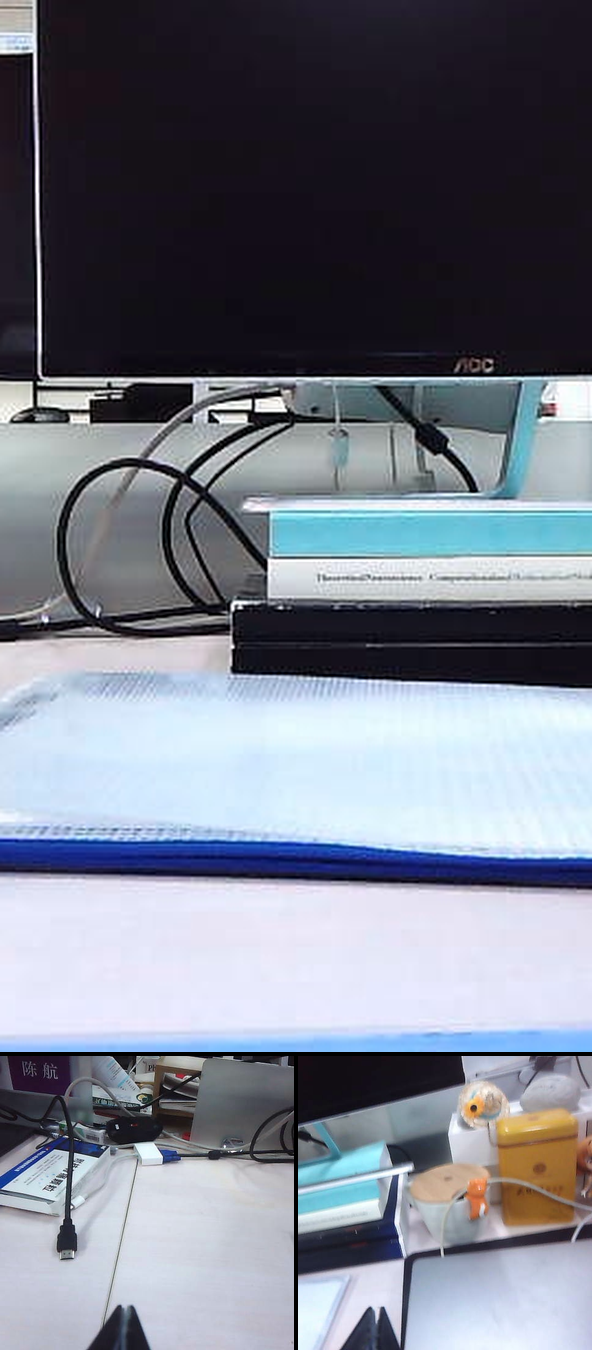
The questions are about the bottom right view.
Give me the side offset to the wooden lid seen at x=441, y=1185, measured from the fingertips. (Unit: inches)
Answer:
2.0 inches to the right.
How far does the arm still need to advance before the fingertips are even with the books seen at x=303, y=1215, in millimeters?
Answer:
Roughly 256 millimeters.
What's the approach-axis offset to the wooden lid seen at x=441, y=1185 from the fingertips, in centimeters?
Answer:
Roughly 24.9 centimeters.
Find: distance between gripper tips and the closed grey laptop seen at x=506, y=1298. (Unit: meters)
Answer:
Roughly 0.184 meters.
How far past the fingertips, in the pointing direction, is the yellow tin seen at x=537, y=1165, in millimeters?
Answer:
Roughly 239 millimeters.
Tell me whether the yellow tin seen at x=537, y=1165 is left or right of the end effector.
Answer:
Right.
